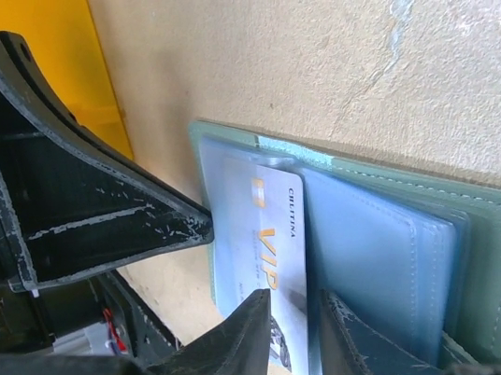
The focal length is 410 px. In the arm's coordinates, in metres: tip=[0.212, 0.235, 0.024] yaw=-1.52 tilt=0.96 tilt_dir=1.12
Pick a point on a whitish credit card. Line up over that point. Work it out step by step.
Whitish credit card: pixel (264, 191)
Going straight down, the gripper lands at: (300, 297)
Gap right in the picture ≈ -0.022 m
Gap up in the picture ≈ 0.035 m
Picture right, in the arm's axes = (cos(yaw), sin(yaw)) = (cos(-1.52), sin(-1.52)) = (0.051, -0.999)
Picture up, in the arm's axes = (-sin(yaw), cos(yaw)) = (0.999, 0.051)
Move = gap right · picture right + gap up · picture up = -0.022 · (0.051, -0.999) + 0.035 · (0.999, 0.051) = (0.034, 0.024) m
New position = tip + move = (0.212, 0.235) + (0.034, 0.024) = (0.246, 0.259) m
Distance to move = √(0.034² + 0.024²) = 0.042 m
Lined up before the move (within 0.02 m)? 0.042 ≥ 0.02, so no
